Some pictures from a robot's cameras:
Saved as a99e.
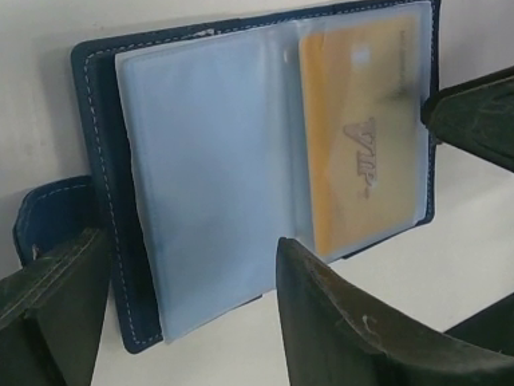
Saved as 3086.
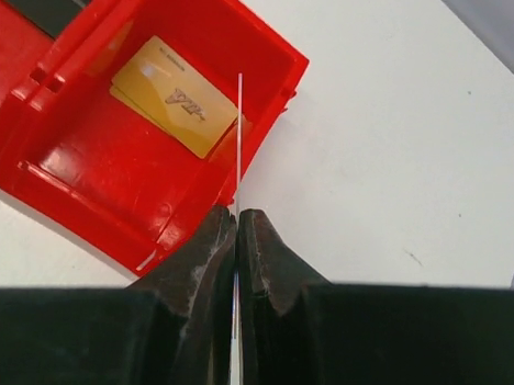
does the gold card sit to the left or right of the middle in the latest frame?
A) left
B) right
A
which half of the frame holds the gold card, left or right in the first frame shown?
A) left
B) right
B
